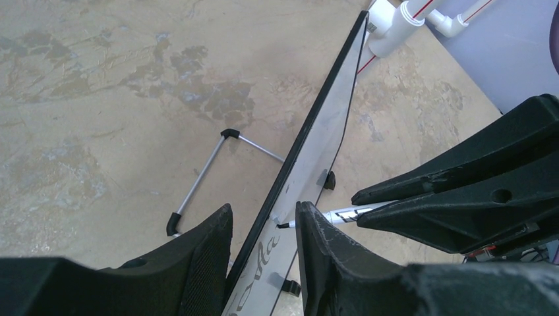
in this photo, which way does the marker at <344, 215> have to slide to end up at the thin metal leg at <241, 137>: right or left? Return JSON.
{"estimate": "left"}

If someone slid the thin metal leg at <241, 137> over to the marker at <344, 215>, would it travel up or down in the frame? Return JSON.
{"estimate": "down"}

Moving 4 inches along the pointing direction, do the gripper's fingertips undershoot the thin metal leg at <241, 137>? Return JSON.
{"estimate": true}

With the marker at <344, 215> as the destination, does the thin metal leg at <241, 137> travel closer to the camera or farther from the camera? Return JSON.
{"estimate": "closer"}

